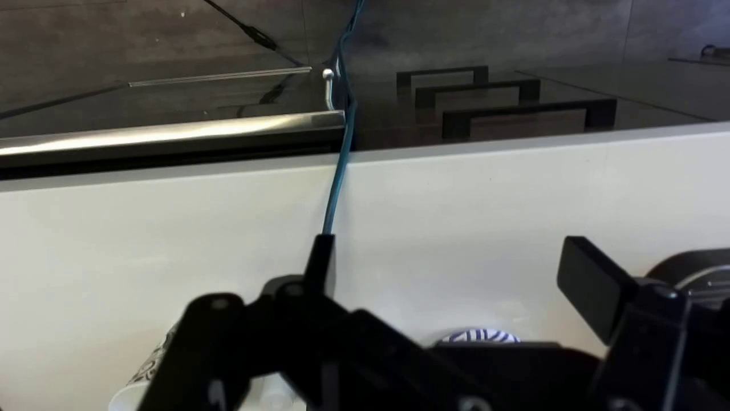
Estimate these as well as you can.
The camera is separated from point (708, 230) by 46.2 cm.
The 3D distance between point (284, 197) and point (96, 201) comes to 18.4 cm.
The distance from the camera to point (564, 42) is 130.6 cm.
From where the picture was taken, point (96, 201) is about 41.2 cm away.
Point (708, 230) lies at a distance from point (681, 47) of about 117.6 cm.
Depth comparison of point (681, 47) and point (404, 208): the farther is point (681, 47).
